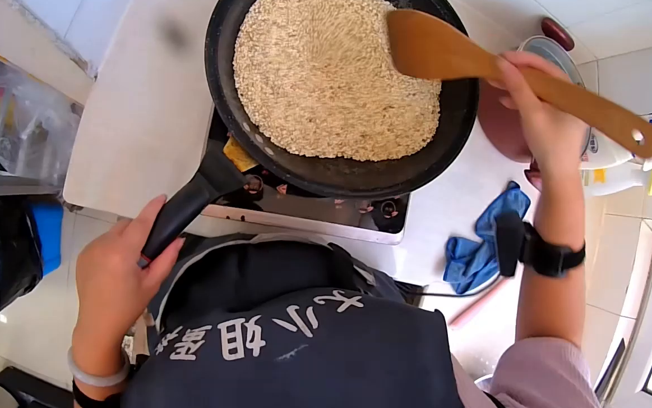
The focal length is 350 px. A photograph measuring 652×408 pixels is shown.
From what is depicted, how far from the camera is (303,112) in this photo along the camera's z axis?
0.413 meters

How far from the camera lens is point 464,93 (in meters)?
0.412

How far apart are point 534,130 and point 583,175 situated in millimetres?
549

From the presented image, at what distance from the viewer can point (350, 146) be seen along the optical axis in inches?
17.20

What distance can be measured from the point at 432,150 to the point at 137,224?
34.1cm

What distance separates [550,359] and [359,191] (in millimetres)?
262

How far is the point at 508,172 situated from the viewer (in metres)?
0.630

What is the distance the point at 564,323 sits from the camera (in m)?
0.290

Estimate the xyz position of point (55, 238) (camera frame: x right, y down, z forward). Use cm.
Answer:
(-105.9, 10.4, 104.4)

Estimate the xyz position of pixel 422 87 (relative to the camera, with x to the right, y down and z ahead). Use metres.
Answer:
(0.132, -0.160, 0.439)

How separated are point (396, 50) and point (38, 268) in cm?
124.9

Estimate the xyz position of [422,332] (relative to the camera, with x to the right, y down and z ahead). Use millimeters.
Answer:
(69, 90, 226)

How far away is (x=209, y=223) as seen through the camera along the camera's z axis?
465 millimetres

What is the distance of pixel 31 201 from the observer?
2.702 feet

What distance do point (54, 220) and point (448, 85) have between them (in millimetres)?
1353

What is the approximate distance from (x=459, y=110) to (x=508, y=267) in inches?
8.10

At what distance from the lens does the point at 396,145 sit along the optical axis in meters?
0.434

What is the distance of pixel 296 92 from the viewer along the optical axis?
412 millimetres
